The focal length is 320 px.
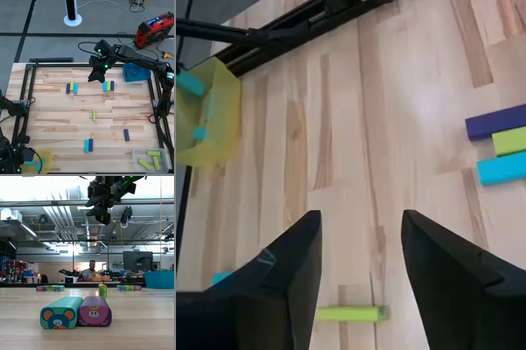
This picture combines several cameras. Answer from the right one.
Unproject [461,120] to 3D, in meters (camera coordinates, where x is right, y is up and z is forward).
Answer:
(0.129, 0.065, 0.375)

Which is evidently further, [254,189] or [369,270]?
[254,189]

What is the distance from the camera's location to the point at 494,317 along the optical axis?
0.194 feet

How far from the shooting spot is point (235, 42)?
549 mm

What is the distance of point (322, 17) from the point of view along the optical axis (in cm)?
53.3

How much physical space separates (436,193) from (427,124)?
0.091 m

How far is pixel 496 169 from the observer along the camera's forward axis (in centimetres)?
32.6

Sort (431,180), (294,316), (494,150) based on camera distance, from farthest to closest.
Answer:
(431,180) > (494,150) > (294,316)

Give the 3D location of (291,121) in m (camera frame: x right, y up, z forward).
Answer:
(-0.097, 0.089, 0.515)

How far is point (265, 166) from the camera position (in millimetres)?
509

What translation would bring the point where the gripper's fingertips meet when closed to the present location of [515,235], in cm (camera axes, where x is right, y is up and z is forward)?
(15.3, -4.1, 20.2)

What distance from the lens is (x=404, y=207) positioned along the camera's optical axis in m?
0.375

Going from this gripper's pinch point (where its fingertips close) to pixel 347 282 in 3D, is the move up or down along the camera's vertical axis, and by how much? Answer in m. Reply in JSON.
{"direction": "down", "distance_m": 0.111}

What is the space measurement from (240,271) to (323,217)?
362mm

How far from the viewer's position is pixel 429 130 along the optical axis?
0.391 metres

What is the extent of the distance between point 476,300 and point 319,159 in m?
0.406

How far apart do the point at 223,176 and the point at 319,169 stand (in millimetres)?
208

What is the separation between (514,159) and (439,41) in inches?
7.82

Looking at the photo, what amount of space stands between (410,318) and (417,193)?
136 mm

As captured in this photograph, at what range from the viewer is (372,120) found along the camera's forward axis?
43.7 centimetres

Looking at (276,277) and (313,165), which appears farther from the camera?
(313,165)

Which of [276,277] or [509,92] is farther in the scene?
[509,92]

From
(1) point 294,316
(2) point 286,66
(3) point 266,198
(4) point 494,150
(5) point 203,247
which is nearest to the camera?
(1) point 294,316

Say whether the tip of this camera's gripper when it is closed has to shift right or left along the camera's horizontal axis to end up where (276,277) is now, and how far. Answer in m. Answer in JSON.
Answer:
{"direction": "left", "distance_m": 0.021}

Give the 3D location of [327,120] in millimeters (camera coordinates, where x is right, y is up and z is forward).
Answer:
(-36, 83, 478)

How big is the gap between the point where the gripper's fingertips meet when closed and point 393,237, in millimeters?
269

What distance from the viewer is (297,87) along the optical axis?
0.534 meters
